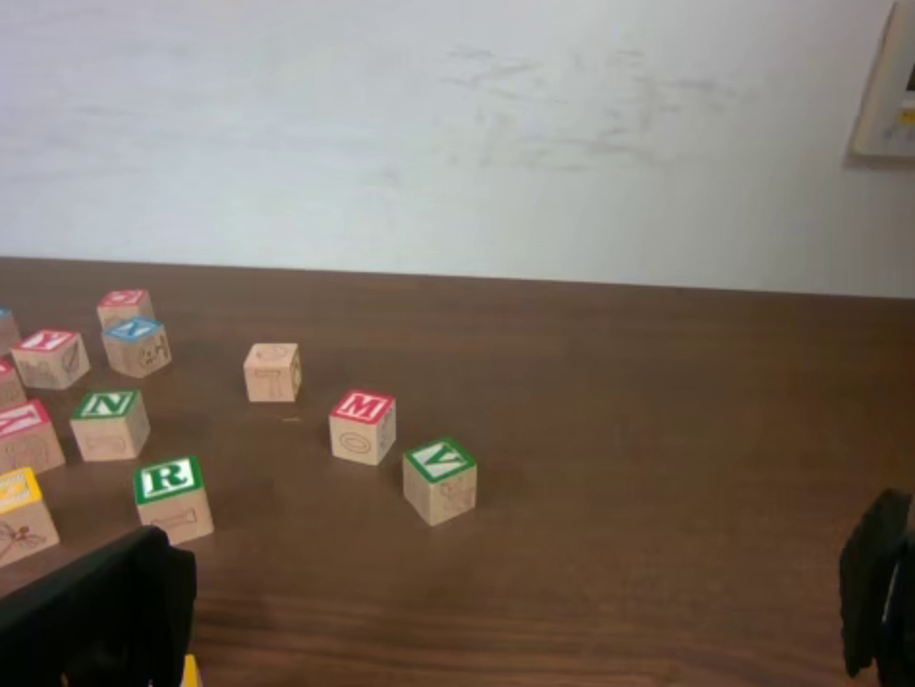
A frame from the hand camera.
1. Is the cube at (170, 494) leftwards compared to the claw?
yes
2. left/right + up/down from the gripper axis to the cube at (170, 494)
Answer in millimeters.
left: 156 millimeters and down: 126 millimeters
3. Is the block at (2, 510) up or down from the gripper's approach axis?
down
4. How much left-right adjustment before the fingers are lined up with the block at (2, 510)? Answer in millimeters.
left: 229 millimeters
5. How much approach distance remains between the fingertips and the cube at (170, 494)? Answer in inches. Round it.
approximately 7 inches
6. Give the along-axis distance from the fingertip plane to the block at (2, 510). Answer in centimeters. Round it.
approximately 16 centimeters
